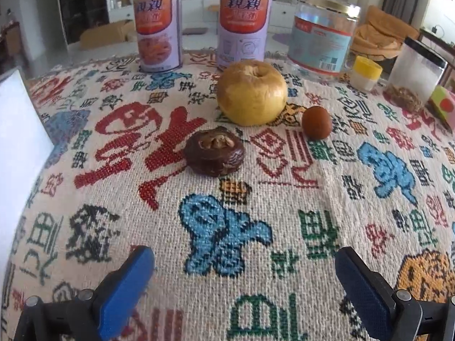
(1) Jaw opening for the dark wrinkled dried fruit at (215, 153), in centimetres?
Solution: 4.4
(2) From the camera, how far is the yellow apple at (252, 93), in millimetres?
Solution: 165
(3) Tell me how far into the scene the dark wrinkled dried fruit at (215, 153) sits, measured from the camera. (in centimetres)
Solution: 15.2
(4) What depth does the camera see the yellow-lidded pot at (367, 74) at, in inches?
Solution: 10.3
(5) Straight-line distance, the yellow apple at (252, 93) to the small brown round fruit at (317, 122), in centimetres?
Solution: 6.3
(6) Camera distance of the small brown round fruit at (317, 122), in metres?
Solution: 0.182
